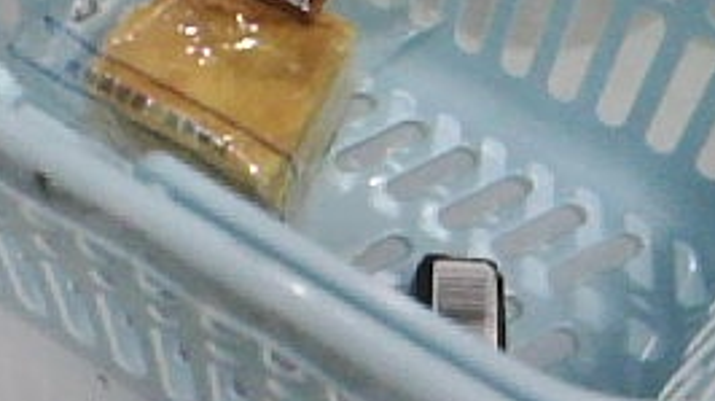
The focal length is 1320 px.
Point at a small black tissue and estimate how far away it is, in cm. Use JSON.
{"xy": [463, 294], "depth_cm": 38.3}
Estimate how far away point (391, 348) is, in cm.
23.5
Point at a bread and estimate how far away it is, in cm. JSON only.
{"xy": [216, 65], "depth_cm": 43.5}
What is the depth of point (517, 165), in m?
0.475
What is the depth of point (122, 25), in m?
0.438
